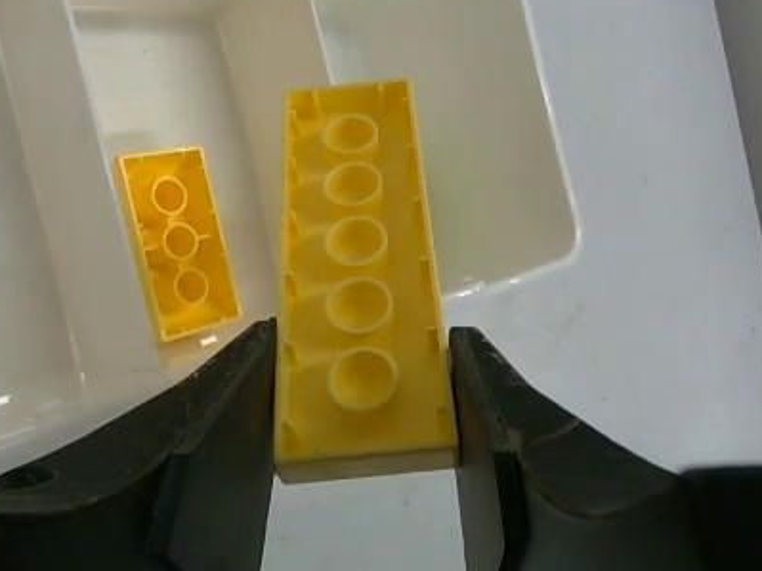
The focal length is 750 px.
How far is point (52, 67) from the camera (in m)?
0.213
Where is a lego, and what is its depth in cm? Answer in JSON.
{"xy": [361, 375], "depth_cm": 13.1}
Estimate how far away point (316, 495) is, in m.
0.311
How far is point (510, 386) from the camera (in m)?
0.108
